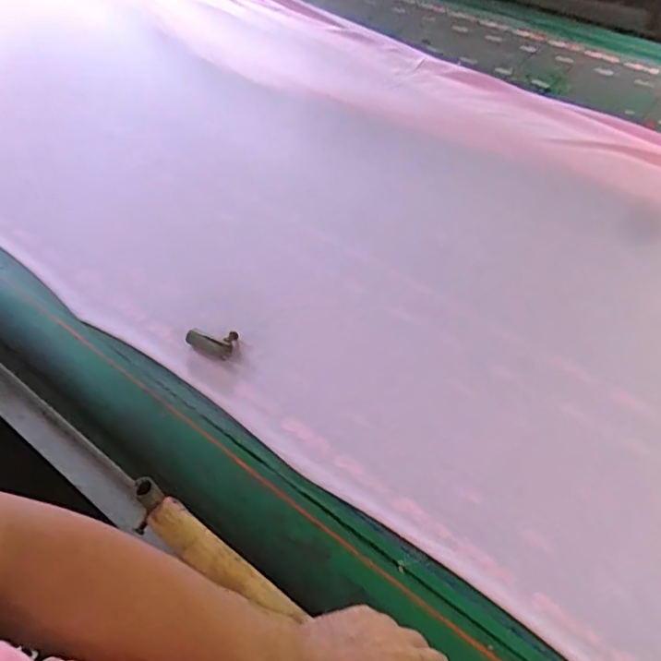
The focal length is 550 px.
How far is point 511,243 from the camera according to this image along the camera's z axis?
734 mm

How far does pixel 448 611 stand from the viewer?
1.674ft

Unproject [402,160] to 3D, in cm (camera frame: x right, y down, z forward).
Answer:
(11.4, -26.7, 86.6)

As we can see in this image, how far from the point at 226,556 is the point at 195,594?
124 mm

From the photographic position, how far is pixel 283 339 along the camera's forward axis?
69.7cm

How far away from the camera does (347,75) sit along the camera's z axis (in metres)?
1.12

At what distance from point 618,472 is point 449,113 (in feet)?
1.97

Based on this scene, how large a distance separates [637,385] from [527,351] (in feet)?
0.42

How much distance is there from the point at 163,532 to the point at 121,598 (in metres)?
0.15

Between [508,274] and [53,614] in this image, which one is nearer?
[53,614]

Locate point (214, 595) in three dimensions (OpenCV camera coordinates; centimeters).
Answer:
(-8.2, 18.9, 39.3)

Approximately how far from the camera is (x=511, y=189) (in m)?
0.78

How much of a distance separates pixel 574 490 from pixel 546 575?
94 millimetres

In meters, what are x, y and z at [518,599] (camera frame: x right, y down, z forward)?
(0.176, 0.253, 0.518)

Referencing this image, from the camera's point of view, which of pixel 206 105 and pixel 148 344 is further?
pixel 206 105

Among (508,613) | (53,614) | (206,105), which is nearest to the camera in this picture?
(53,614)

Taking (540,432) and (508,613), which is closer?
(508,613)

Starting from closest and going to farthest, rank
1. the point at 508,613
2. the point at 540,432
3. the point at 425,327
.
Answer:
1. the point at 508,613
2. the point at 540,432
3. the point at 425,327

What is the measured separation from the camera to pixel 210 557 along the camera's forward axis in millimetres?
506

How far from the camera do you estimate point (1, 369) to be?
2.222ft

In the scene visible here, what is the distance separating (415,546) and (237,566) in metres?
0.17

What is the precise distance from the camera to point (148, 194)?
142.5 centimetres

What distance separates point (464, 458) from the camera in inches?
23.30
